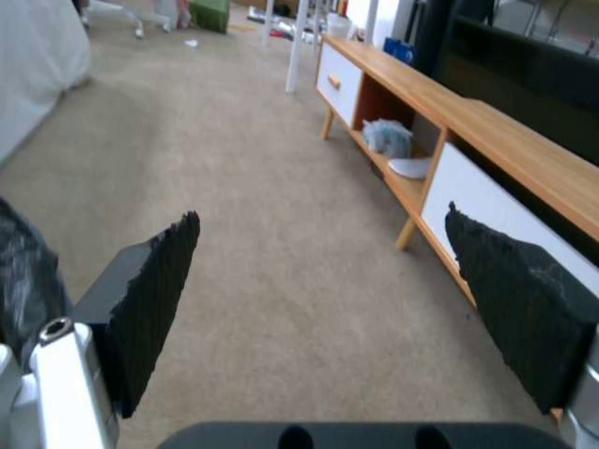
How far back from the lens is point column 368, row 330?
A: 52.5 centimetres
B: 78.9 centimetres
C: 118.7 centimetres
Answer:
B
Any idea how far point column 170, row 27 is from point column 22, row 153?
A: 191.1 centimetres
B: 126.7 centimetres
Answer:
A
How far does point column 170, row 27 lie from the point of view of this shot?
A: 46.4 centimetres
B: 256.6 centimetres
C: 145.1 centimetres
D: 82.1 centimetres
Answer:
B
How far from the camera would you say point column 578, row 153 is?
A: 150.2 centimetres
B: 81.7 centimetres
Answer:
B
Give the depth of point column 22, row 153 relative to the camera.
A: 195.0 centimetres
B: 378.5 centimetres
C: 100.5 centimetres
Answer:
C
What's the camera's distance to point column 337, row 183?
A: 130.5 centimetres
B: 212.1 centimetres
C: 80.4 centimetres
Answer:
A
